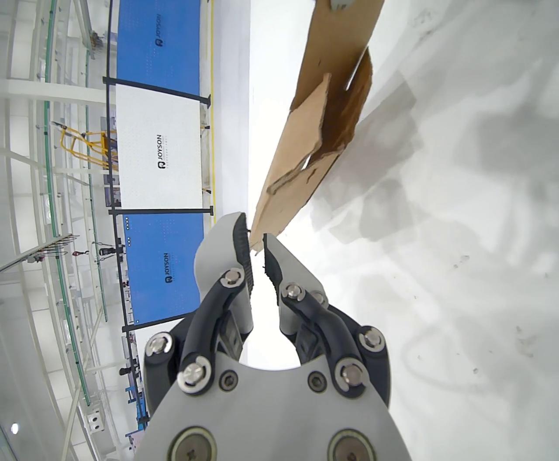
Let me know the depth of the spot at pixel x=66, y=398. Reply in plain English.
The spot at pixel x=66, y=398 lies at roughly 409.9 cm from the camera.
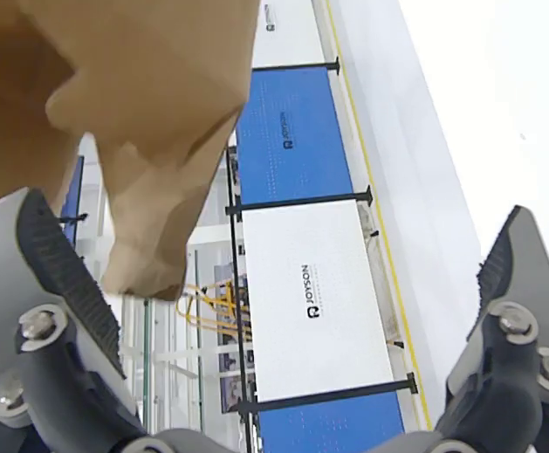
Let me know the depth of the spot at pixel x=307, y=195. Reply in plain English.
The spot at pixel x=307, y=195 lies at roughly 330.0 cm from the camera.
